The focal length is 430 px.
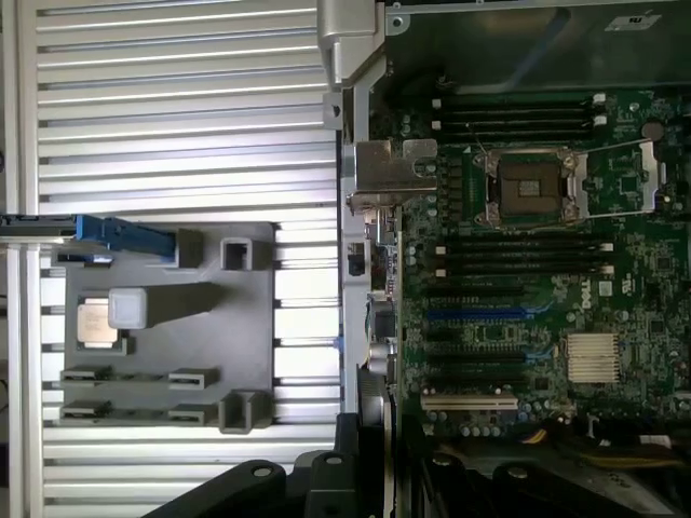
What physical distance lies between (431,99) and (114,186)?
1.095 feet

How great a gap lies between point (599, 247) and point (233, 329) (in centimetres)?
35.4

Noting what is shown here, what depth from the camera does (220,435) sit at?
0.426 m

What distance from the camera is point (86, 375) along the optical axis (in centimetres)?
40.6

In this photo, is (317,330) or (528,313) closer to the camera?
(528,313)

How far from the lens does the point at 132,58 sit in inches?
17.57

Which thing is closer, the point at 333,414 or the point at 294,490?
the point at 294,490

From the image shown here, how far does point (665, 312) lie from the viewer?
38.5 centimetres

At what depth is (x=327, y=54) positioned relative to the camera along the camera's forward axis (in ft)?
0.899

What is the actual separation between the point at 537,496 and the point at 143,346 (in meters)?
0.423

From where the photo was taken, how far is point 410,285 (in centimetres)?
39.9

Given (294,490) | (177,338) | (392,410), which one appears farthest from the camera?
(177,338)

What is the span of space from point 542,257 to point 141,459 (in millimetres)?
444

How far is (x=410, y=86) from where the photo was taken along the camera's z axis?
379 mm

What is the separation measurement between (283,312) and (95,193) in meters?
0.237

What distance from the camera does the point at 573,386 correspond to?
1.273ft

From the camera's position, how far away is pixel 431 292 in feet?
1.299

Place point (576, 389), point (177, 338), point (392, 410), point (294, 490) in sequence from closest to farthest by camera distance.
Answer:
point (294, 490) → point (392, 410) → point (576, 389) → point (177, 338)

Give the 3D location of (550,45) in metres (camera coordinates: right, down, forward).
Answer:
(0.154, -0.164, 0.315)

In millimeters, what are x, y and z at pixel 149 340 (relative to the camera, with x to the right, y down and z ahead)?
(-197, 77, 427)

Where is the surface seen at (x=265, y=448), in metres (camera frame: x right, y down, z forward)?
(-0.079, 0.184, 0.422)

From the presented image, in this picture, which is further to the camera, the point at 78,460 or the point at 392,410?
the point at 78,460

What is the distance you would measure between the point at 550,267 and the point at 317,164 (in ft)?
0.798
